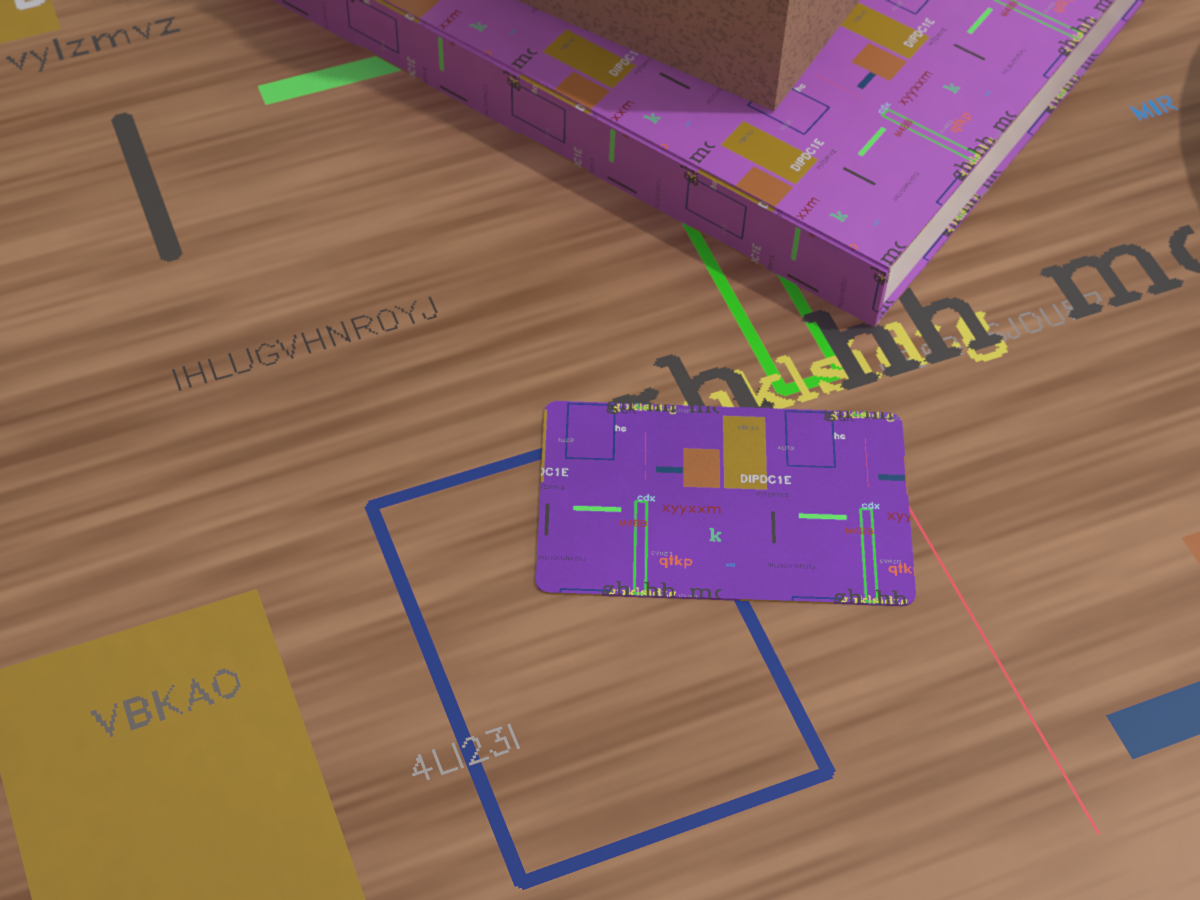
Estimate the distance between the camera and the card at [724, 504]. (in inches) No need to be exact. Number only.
18
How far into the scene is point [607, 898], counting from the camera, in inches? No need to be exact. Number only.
16
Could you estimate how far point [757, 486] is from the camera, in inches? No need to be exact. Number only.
19
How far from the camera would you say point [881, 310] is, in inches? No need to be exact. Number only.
20
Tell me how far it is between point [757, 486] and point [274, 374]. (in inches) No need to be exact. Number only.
5
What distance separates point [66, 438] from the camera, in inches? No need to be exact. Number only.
19
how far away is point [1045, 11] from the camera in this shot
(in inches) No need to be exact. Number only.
21
